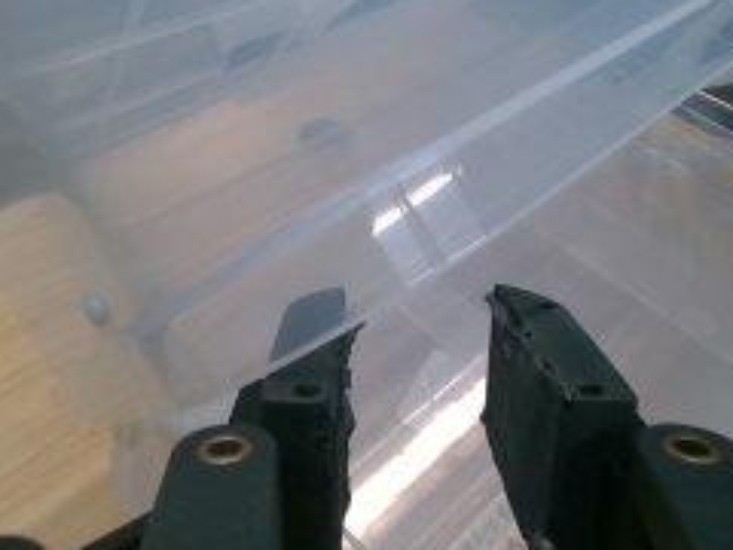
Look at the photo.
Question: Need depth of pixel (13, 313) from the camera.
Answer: 368 millimetres

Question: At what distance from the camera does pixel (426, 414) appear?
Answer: 363 millimetres

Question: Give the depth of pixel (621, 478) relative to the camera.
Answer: 77 millimetres

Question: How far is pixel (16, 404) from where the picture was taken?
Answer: 329 millimetres

